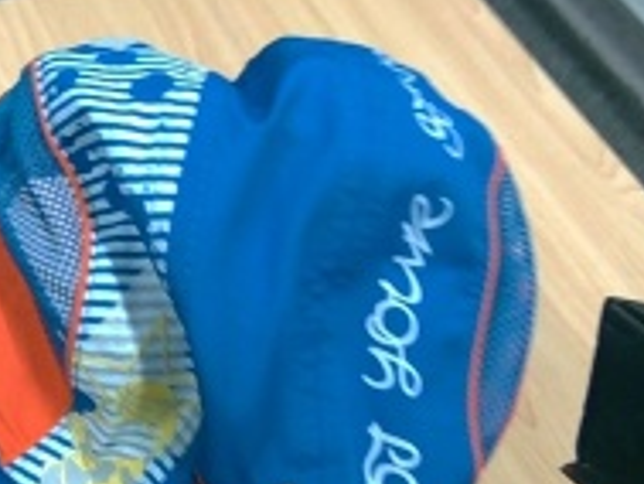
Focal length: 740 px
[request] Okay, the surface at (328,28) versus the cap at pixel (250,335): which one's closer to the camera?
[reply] cap at pixel (250,335)
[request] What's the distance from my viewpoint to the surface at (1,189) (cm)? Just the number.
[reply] 17.8
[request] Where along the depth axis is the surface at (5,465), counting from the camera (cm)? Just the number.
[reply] 18.3
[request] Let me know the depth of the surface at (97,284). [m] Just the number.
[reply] 0.165
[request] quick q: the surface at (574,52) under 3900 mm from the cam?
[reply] yes
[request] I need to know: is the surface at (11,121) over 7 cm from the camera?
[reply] yes
